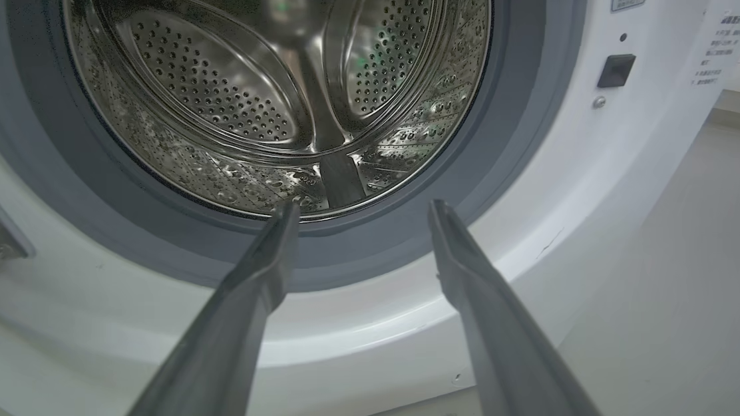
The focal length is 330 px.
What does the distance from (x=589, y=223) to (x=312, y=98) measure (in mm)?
457

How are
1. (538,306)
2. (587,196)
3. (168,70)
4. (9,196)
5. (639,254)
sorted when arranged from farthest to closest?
(639,254) > (168,70) > (538,306) > (587,196) > (9,196)

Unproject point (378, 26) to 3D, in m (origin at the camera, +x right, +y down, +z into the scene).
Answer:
(0.013, -0.299, 0.524)

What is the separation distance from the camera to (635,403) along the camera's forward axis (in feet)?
1.594

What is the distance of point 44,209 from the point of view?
187mm

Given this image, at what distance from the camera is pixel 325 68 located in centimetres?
54.0

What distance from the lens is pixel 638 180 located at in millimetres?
270

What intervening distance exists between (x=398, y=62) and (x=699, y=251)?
2.499 ft

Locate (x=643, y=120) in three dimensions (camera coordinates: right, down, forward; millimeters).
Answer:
(205, -66, 235)

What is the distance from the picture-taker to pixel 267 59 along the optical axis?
0.506 meters

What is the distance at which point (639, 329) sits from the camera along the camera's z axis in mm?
569

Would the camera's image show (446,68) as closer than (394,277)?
No

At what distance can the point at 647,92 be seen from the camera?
0.225m

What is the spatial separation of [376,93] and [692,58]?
0.457m

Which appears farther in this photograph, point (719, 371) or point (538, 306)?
point (719, 371)

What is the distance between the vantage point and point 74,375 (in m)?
0.265

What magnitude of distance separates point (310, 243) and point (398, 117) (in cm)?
37.3

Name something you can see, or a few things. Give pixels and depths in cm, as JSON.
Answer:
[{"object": "steel drum", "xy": [279, 81], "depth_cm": 53.3}]
